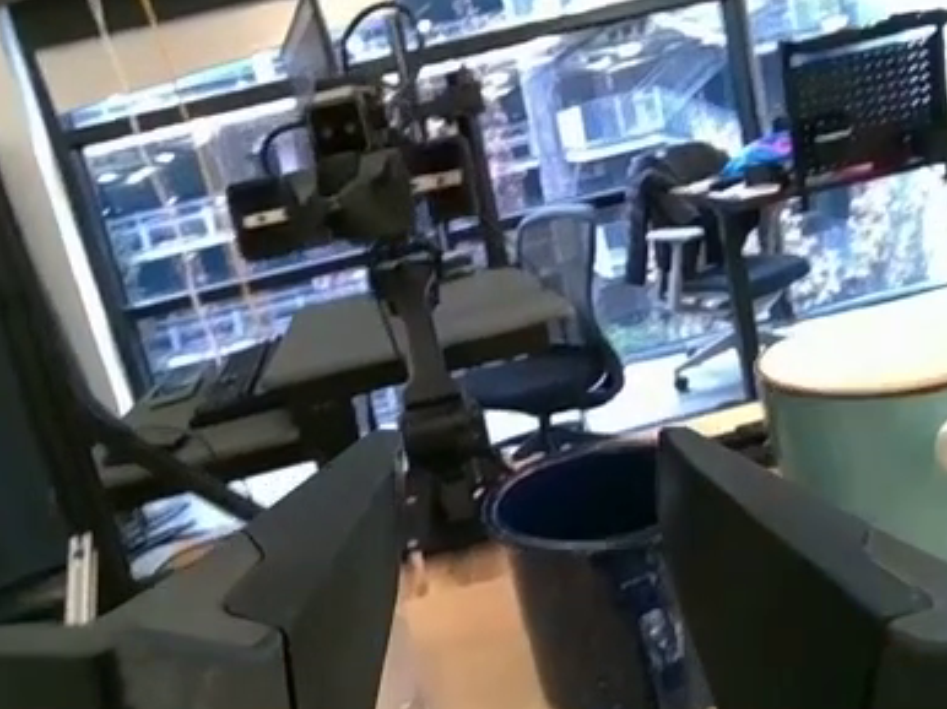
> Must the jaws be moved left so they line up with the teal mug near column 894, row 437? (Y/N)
N
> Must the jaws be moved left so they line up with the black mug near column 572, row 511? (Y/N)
N
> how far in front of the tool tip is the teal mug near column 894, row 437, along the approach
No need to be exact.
17 centimetres.
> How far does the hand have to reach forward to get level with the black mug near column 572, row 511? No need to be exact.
About 23 centimetres, forward only.
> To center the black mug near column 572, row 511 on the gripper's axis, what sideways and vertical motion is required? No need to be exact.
Move the gripper 4 centimetres right and 16 centimetres down.
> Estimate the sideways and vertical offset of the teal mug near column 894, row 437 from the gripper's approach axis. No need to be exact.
The in-plane displacement from the gripper axis to the teal mug near column 894, row 437 amounts to 15 centimetres right and 9 centimetres down.
